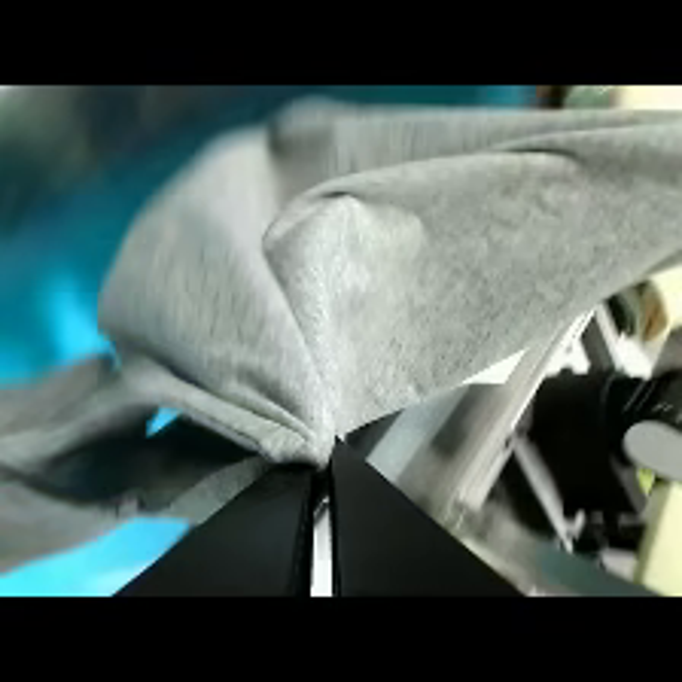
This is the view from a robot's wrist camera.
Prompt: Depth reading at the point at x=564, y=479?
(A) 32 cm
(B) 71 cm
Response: (B) 71 cm

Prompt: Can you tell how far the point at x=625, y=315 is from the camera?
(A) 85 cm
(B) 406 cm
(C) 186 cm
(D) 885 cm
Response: (A) 85 cm

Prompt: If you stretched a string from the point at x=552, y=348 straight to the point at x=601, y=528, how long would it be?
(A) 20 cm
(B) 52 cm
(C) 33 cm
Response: (A) 20 cm

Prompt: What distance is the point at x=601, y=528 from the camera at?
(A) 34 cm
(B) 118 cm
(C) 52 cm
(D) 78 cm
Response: (D) 78 cm

